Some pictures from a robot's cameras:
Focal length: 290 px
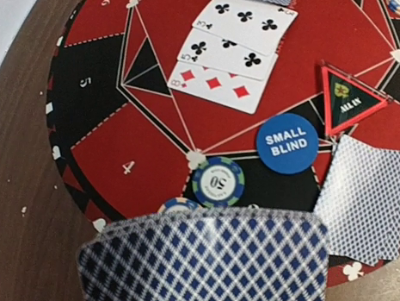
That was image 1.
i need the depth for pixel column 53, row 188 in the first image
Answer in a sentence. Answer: It's 27.1 cm away.
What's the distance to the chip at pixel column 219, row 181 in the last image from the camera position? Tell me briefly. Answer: 21.9 cm or so.
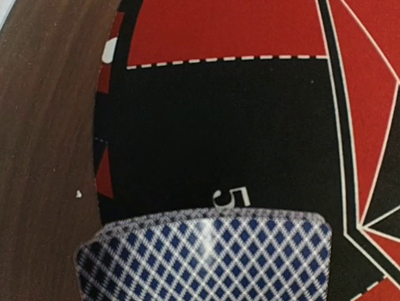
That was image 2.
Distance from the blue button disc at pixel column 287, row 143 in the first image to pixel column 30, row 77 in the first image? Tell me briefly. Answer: Somewhere around 32.3 cm.
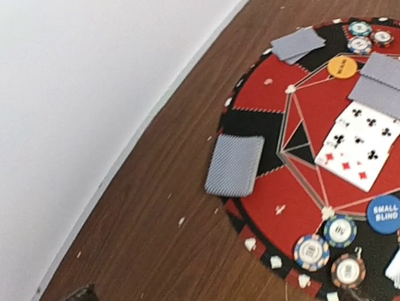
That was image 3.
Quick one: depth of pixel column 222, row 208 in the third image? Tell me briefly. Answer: Depth: 39.6 cm.
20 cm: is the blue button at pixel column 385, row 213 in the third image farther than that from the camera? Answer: yes
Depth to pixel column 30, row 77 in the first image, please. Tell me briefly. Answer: Roughly 32.8 cm from the viewpoint.
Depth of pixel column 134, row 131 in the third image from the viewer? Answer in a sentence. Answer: The depth is 55.5 cm.
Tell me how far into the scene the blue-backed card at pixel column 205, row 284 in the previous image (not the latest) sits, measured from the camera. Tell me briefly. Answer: 5.9 cm or so.
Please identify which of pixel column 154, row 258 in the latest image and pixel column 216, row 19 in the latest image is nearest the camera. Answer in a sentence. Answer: It looks like pixel column 154, row 258 in the latest image is nearer.
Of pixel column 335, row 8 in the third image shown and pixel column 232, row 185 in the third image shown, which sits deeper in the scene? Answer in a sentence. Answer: That would be pixel column 335, row 8 in the third image shown.
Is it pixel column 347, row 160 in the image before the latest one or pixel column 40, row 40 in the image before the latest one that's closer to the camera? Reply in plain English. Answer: Pixel column 347, row 160 in the image before the latest one, by the look of it.
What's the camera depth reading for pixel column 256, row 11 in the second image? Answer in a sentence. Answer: The camera is 11.6 cm from pixel column 256, row 11 in the second image.
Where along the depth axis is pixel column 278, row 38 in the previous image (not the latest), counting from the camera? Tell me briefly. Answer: Estimated at 11.2 cm.
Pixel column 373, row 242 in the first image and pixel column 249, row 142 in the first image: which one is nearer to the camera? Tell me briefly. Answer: pixel column 373, row 242 in the first image
